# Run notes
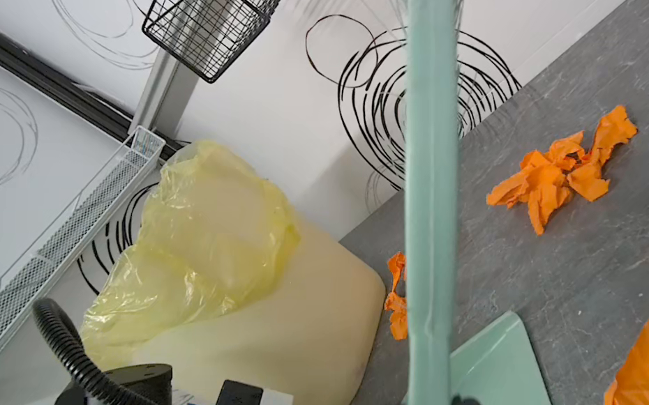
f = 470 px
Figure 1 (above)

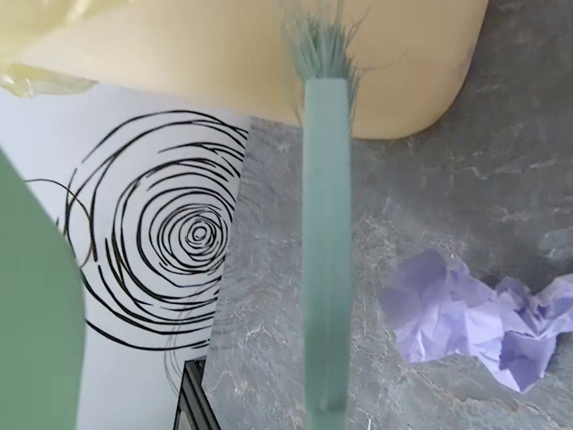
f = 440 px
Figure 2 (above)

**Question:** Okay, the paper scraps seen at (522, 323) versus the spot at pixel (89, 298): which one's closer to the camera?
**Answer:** The paper scraps seen at (522, 323)

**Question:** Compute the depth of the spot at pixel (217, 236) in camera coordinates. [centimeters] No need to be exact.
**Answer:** 63 cm

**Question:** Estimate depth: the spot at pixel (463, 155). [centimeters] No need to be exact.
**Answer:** 24 cm

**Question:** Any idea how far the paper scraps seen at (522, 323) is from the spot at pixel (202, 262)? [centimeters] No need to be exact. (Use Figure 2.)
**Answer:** 51 cm

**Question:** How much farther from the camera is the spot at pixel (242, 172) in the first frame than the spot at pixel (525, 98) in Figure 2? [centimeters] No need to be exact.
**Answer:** 35 cm

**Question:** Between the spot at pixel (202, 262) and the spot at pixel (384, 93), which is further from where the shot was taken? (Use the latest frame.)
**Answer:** The spot at pixel (202, 262)

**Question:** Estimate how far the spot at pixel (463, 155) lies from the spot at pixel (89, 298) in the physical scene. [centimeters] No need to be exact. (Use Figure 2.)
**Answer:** 51 cm

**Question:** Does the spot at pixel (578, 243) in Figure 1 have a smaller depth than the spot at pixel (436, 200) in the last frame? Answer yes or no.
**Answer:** No

